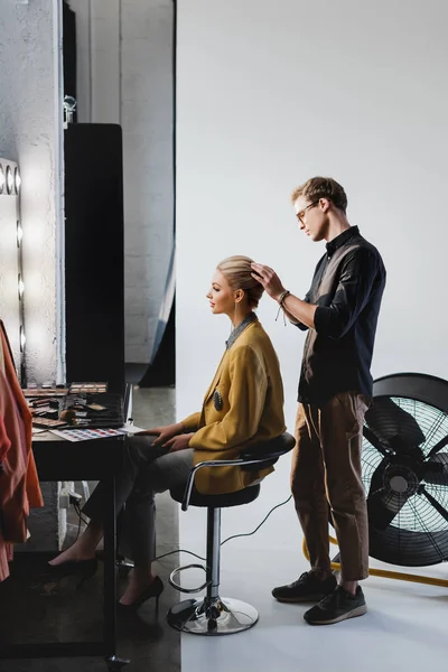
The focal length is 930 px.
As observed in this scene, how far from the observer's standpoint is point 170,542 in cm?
407

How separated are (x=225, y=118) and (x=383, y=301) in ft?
4.07

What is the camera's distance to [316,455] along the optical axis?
342 centimetres

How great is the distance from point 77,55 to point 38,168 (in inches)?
189

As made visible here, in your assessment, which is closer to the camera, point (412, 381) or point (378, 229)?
point (412, 381)

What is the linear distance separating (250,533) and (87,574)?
3.25ft

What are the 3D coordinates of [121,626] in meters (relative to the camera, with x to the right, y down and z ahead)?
(-0.35, 1.00, 3.19)

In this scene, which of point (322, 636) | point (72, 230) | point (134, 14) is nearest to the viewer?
point (322, 636)

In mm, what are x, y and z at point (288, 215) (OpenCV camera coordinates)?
(331, -619, 4770)

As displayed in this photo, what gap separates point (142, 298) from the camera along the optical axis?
8.38m

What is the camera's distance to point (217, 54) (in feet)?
15.4

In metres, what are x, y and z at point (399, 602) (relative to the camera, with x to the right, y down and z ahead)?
(0.65, 0.99, 3.46)

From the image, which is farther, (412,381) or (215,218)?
(215,218)

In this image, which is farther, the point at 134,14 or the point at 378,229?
the point at 134,14

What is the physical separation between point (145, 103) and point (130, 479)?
556cm

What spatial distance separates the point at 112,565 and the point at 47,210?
5.02 feet

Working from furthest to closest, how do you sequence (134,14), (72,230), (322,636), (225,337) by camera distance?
1. (134,14)
2. (225,337)
3. (72,230)
4. (322,636)

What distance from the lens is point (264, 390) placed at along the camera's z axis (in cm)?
307

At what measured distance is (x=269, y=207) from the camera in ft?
15.7

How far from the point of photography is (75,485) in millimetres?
4684

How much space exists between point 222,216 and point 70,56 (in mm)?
3893

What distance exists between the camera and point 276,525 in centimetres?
434

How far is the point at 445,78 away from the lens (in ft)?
15.0
